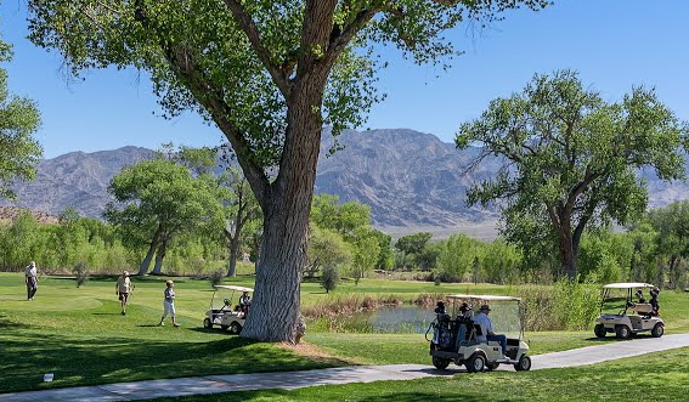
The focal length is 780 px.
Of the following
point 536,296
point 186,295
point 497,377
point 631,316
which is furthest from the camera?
point 186,295

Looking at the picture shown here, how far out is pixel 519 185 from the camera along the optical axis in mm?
52342

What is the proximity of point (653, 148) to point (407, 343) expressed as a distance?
31103 mm

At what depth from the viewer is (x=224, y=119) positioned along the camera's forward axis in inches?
834

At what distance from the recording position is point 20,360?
59.3 feet

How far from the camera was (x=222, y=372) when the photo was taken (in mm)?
17325

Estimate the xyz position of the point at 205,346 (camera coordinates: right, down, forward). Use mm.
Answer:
(-3672, 3835, 20675)

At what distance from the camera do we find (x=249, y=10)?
2017 cm

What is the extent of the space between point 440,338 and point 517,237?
114 feet

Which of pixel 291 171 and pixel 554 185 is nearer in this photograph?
pixel 291 171

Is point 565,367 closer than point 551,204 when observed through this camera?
Yes

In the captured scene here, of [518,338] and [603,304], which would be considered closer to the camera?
[518,338]

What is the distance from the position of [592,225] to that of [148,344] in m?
40.0

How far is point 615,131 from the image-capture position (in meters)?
51.1

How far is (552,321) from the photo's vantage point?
132ft

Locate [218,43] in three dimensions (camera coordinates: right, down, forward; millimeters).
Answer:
(-3422, -4273, 20694)

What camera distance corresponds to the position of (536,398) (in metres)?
15.9

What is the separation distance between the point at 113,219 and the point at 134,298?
115ft

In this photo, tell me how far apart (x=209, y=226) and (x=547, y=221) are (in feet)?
119

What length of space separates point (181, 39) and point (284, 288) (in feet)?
23.6

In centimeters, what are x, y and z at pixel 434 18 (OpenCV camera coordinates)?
(265, -541, 2299)

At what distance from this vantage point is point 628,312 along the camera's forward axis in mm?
31945

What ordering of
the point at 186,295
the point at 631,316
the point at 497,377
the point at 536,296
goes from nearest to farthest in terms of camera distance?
the point at 497,377 < the point at 631,316 < the point at 536,296 < the point at 186,295
